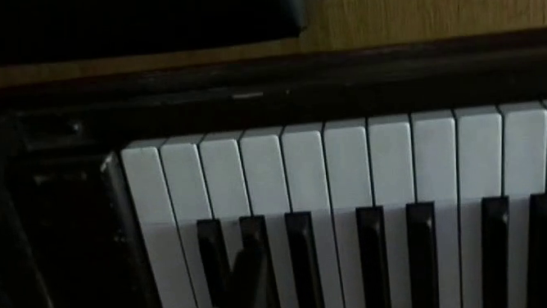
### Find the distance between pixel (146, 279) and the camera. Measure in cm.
37.2 cm

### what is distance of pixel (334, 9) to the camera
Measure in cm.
104.4 cm

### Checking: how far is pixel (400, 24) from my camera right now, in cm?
103.5 cm

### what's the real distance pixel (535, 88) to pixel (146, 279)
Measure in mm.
252 mm

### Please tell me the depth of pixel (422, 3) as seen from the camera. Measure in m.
1.017 m

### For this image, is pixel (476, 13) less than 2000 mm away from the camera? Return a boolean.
true

